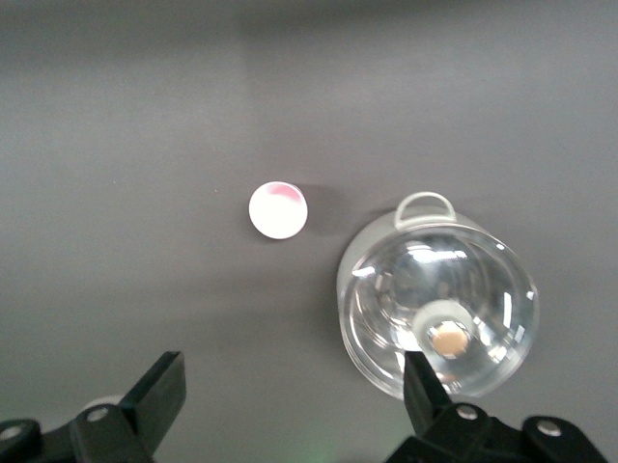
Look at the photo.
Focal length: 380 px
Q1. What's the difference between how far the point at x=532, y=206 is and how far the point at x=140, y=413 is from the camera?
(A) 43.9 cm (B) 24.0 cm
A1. (A)

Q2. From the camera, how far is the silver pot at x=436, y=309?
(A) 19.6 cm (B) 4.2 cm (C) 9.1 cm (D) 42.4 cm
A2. (D)

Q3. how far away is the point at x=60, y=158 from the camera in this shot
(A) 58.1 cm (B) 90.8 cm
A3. (A)

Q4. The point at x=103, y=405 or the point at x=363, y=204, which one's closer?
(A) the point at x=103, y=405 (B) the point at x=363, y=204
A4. (A)

